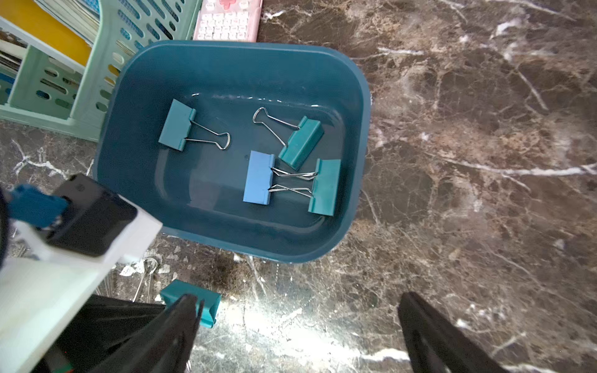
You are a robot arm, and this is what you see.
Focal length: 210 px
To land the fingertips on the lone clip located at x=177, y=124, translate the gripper 0.142 m left, 0.039 m up and 0.188 m forward.
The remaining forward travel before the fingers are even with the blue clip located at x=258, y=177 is 0.136 m.
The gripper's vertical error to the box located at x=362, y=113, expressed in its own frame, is 0.063 m up.
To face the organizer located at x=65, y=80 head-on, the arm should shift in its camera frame up.
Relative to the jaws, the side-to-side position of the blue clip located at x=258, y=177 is 0.041 m left.
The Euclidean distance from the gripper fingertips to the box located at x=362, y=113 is 0.134 m.
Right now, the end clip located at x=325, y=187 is 0.120 m from the gripper tips.
